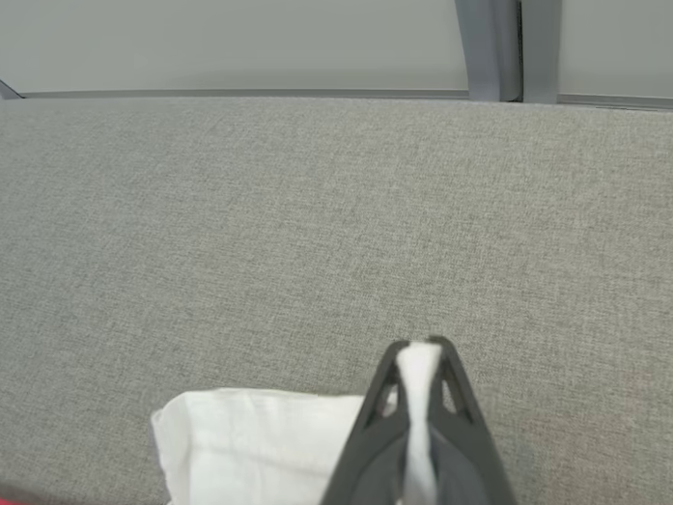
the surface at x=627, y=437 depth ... 6 in
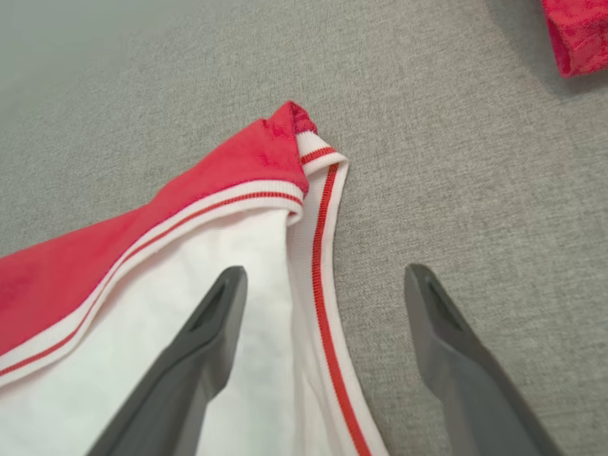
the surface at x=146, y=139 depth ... 9 in
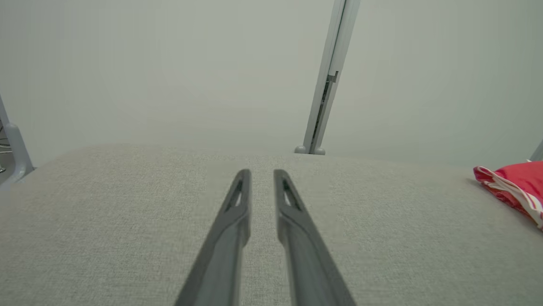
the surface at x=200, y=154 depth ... 16 in
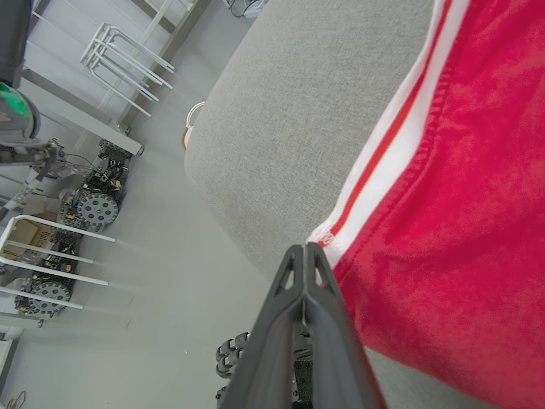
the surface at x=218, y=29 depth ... 83 in
